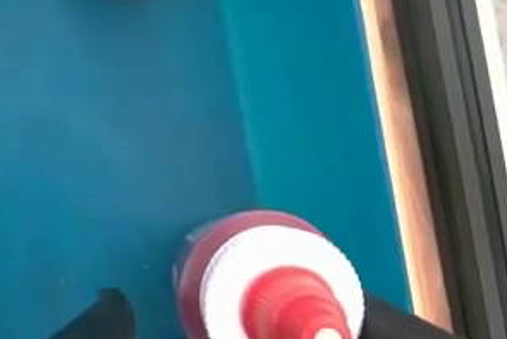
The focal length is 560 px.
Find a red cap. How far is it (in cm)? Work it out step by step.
Location: (293, 314)
Opposite edges: (243, 316), (344, 316)
Size in pixels = 344 - 243 = 101 px
Actual size ~ 1.6 cm
Distance from the camera = focal length * actual size / size in pixels = 560 * 1.6 / 101 = 8.9 cm
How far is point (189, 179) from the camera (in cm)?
19.9
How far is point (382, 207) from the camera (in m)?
0.152
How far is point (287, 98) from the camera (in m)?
0.184
